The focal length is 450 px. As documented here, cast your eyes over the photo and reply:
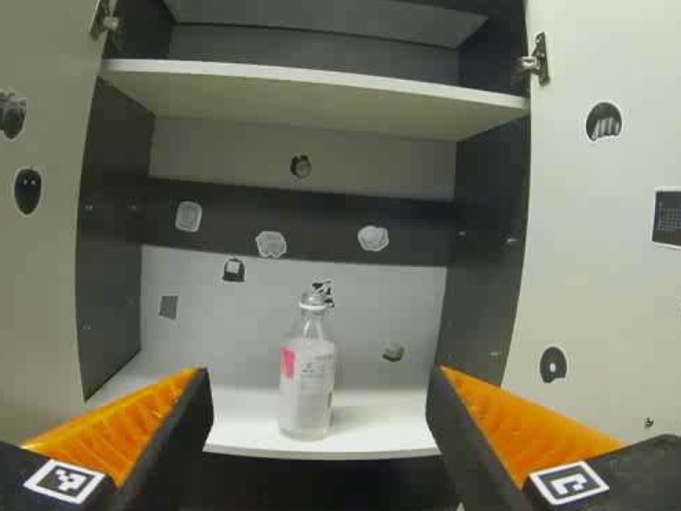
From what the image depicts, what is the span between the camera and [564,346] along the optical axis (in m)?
0.353

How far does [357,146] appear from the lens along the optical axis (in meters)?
0.657

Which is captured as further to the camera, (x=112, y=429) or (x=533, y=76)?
(x=533, y=76)

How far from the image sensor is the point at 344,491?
1.924ft

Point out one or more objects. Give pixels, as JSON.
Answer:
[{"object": "clear bottle", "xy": [308, 369]}]

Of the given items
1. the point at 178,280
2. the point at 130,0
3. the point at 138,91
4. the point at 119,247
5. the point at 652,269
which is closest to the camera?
the point at 652,269

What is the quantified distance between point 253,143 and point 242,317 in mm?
311

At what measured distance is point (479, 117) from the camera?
0.494 metres

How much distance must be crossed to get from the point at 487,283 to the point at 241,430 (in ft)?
1.198

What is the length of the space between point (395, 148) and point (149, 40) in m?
0.413

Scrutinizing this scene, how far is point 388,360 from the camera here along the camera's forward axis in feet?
2.353

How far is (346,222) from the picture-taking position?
2.211 feet

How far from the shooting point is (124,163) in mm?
524

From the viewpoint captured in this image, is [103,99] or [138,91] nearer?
[103,99]

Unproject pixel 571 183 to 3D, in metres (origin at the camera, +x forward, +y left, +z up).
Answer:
(0.352, -0.208, 0.064)

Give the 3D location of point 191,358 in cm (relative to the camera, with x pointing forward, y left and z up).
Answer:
(69.1, 24.2, -20.3)

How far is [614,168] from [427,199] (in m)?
0.394

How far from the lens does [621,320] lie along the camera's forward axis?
0.283 meters
